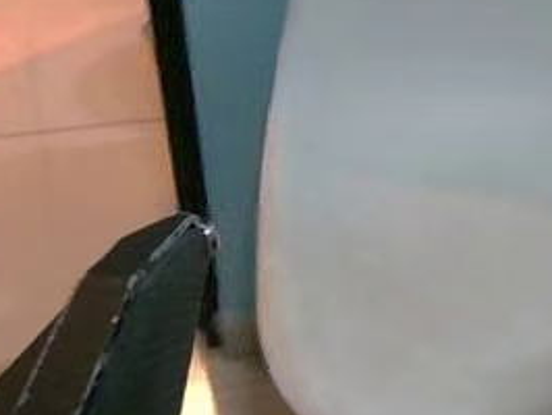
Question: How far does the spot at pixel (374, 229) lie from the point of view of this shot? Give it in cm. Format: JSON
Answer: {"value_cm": 68.6}

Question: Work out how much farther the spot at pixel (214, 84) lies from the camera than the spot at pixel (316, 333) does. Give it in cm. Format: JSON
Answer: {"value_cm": 24.7}

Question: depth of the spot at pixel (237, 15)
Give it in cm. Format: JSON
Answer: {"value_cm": 80.3}

